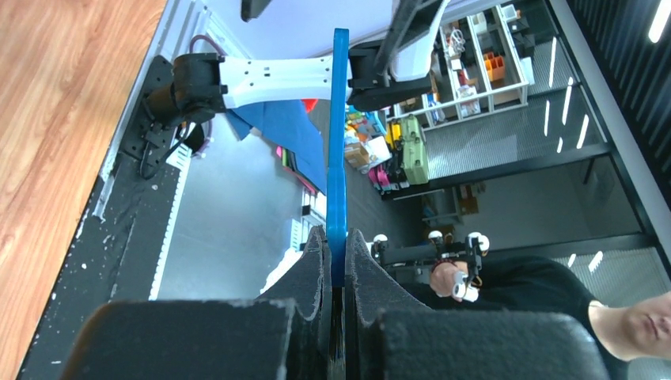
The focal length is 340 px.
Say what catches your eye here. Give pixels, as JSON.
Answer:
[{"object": "blue handle", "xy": [339, 142]}]

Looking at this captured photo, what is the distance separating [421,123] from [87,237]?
4.218 m

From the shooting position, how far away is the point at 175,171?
1.877ft

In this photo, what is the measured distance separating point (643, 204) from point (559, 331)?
424.6cm

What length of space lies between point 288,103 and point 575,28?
14.477ft

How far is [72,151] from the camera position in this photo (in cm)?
43.3

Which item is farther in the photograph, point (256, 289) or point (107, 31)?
point (256, 289)

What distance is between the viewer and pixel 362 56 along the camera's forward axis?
528 millimetres

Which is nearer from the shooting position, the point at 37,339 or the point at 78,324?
the point at 37,339

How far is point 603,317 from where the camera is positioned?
1033 mm

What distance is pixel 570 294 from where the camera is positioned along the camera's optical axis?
1112mm

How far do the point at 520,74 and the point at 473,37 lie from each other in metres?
0.744

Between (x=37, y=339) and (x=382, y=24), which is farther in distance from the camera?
(x=382, y=24)

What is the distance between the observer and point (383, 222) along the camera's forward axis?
411.5 centimetres

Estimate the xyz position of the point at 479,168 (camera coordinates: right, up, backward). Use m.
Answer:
(1.629, 0.298, -4.019)

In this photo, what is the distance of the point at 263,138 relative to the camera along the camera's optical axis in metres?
0.836

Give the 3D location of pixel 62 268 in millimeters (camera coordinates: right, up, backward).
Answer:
(-330, -89, -399)

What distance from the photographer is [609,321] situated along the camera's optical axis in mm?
1007
